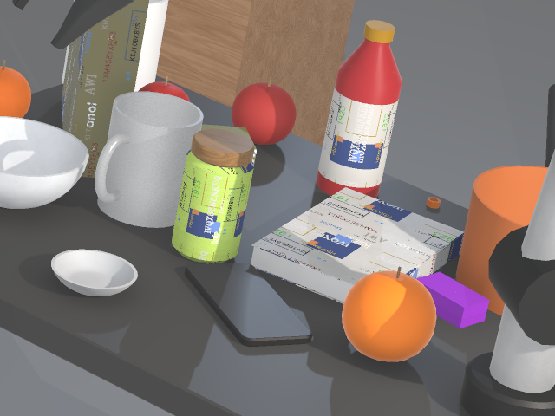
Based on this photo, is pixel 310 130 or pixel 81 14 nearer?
pixel 81 14

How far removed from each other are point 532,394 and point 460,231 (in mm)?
352

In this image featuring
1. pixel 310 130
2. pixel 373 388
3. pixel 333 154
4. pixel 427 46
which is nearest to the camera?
pixel 373 388

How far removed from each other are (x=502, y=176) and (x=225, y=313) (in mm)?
359

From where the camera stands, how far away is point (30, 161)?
8.001 ft

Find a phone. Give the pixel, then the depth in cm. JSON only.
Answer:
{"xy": [247, 304], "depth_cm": 225.5}

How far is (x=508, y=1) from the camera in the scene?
5911 millimetres

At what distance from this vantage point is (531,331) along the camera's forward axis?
2092 mm

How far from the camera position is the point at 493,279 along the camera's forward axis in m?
2.140

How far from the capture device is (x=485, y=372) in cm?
215.5

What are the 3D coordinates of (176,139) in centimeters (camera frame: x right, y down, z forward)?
(-9.6, -6.5, 235.6)

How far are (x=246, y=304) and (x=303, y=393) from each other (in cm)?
14.8

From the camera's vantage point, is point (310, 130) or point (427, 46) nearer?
point (310, 130)

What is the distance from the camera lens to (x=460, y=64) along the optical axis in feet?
17.870

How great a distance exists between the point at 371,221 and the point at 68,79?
37.2 cm

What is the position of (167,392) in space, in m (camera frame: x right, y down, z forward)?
(-0.093, 0.157, 2.118)

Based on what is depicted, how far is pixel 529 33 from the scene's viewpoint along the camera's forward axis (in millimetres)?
5723

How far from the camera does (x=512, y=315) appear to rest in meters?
2.118

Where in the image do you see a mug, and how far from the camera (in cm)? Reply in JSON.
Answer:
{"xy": [146, 158], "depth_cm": 235.8}
